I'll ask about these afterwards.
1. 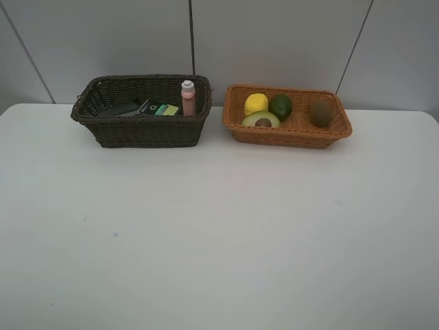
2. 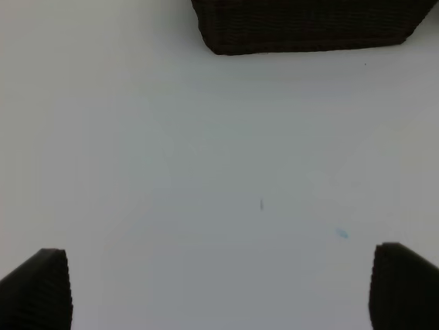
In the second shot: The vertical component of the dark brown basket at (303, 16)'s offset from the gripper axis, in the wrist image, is 0.9 cm up.
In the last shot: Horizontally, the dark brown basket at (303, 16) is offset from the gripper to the right.
